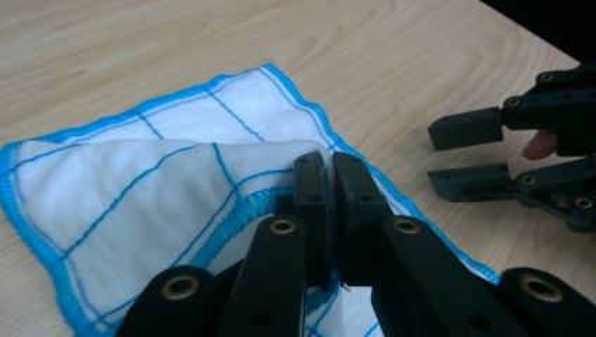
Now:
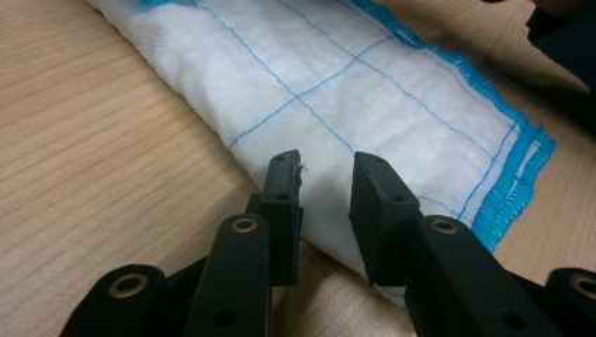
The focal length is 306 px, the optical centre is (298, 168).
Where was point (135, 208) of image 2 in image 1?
out of view
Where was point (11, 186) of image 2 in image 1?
out of view
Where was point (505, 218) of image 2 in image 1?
out of view
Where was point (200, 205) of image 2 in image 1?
out of view
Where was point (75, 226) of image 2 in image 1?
out of view
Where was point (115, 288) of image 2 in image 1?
on the gripper
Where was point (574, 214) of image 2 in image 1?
out of view
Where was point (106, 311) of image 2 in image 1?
on the gripper
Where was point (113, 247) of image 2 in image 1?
out of view
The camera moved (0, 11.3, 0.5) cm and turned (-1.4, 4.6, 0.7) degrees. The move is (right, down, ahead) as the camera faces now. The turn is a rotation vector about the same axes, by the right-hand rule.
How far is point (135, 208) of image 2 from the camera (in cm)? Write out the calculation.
In image 1: out of view, so can't triangulate
Estimated depth ~ 10.0 cm
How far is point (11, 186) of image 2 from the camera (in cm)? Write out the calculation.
In image 1: out of view, so can't triangulate
Estimated depth ~ 9.5 cm
